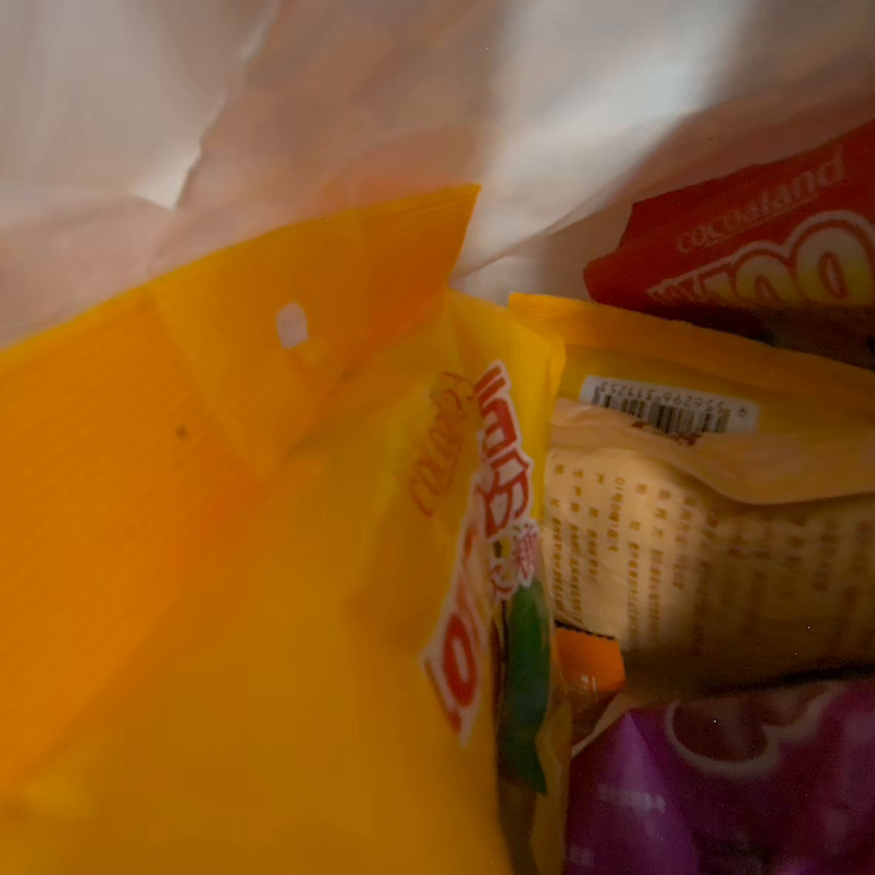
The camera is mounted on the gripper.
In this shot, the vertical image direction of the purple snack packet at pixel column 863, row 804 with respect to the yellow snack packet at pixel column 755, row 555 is down.
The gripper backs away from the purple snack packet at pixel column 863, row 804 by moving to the left.
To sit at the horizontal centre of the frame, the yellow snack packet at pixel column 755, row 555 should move left.
